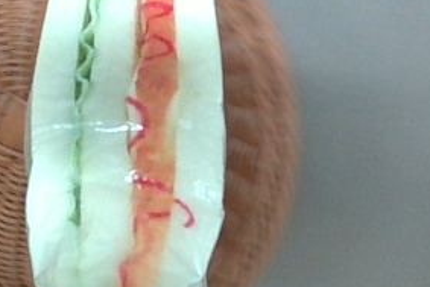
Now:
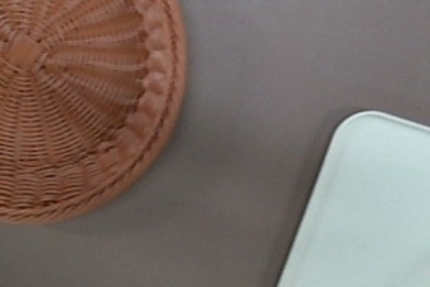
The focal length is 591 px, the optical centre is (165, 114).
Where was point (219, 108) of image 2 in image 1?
[334, 182]
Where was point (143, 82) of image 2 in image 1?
hidden
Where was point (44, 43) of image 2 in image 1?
hidden
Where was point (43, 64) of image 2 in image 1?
hidden
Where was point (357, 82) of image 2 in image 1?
out of view
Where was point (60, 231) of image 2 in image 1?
out of view
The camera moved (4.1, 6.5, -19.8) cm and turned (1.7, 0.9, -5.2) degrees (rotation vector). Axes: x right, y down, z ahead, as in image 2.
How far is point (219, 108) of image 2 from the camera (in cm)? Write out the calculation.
Same point in image 1: (334, 182)
Lens distortion: small
Corrected for the turn = (334, 182) rotated by (-1.7, -0.9, 5.2) degrees = (317, 214)
Disparity in y = 214 - 108 = 106 px
Pixels from centre = 214 - 114 = 100 px
Depth = (focal length * move down - pixels from centre * move ahead) / disparity = (591 * 6.5 - 100 * (-19.8)) / 106 = (3841.5 - (-1980)) / 106 = 5821.5 / 106 = 54.9 cm
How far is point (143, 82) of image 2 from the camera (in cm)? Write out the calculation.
Same point in image 1: hidden, so can't triangulate
Estimated depth: about 53.1 cm
